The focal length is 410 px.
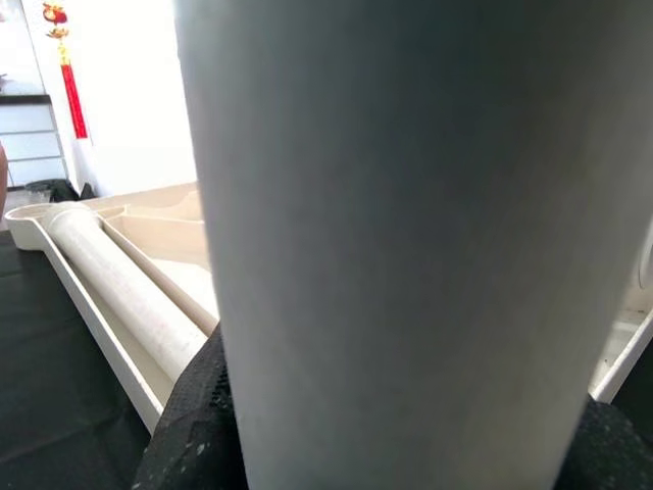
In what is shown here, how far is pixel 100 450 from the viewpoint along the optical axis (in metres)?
0.23

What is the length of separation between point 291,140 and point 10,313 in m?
0.39

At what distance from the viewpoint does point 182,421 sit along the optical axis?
6.2 cm

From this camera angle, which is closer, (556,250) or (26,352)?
(556,250)

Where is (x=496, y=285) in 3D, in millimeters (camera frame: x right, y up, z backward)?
(19, -5, -47)

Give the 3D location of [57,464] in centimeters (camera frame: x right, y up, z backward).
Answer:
(-14.3, -11.9, -22.0)

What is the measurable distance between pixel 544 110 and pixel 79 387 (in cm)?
31.1

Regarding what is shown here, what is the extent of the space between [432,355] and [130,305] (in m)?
0.29

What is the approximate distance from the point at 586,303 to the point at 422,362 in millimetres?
22

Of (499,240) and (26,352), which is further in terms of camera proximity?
(26,352)

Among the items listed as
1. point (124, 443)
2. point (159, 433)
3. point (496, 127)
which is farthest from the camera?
point (124, 443)

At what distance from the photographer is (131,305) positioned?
292mm

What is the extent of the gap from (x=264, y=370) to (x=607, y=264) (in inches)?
1.84

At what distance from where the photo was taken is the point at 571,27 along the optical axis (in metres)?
0.04

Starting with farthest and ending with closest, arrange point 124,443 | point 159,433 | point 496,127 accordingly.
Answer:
point 124,443, point 159,433, point 496,127

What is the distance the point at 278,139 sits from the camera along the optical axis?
4.6 centimetres

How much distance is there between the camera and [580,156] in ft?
0.14

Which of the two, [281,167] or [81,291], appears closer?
[281,167]

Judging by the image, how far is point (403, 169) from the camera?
0.04 meters

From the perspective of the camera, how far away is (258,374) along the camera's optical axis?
0.06m

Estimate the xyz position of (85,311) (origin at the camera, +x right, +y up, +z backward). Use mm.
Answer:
(-178, -52, -303)

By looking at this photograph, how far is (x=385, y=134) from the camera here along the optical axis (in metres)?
0.04
